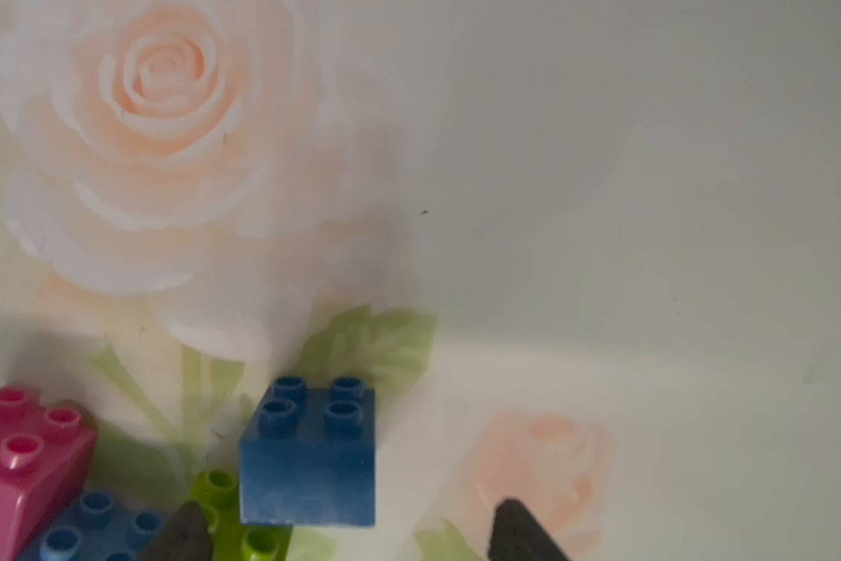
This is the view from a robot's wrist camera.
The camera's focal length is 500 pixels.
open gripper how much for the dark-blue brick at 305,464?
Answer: I'd put it at 3.2 cm.
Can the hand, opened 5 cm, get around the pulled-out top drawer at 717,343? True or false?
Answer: I'd need a view that shows the pulled-out top drawer, and this one doesn't.
